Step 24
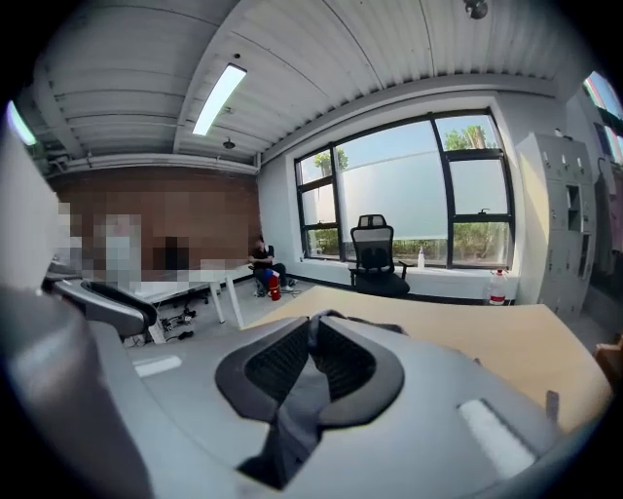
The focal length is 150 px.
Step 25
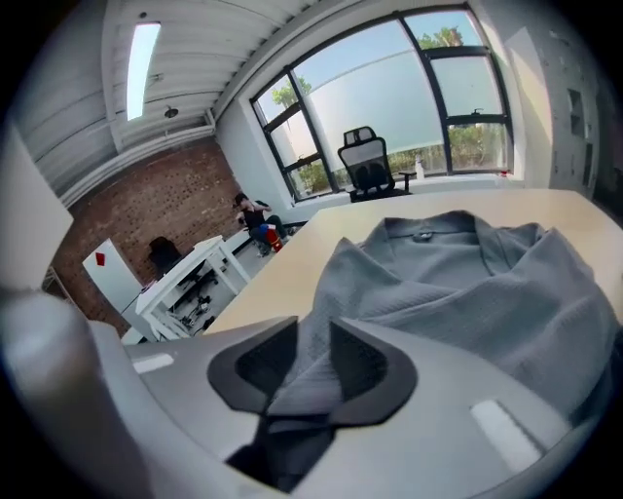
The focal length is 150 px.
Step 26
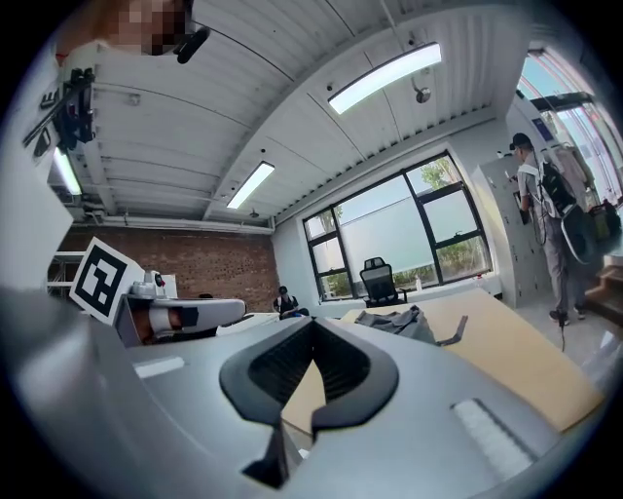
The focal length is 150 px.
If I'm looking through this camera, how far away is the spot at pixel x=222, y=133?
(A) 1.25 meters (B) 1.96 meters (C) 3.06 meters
A
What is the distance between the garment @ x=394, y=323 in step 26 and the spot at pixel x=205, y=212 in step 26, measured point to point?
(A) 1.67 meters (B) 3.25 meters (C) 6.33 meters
B
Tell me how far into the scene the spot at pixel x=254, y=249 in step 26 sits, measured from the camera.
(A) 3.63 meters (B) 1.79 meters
A
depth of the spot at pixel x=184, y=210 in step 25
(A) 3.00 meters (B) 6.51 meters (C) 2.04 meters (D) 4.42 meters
C
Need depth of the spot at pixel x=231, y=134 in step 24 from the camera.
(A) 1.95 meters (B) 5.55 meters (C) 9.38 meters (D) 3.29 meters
A
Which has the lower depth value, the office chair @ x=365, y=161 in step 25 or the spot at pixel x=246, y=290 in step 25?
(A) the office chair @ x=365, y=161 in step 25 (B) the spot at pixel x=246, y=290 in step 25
B
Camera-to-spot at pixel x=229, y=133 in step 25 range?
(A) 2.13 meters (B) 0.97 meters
A
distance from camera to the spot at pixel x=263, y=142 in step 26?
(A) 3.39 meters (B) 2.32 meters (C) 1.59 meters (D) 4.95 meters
C
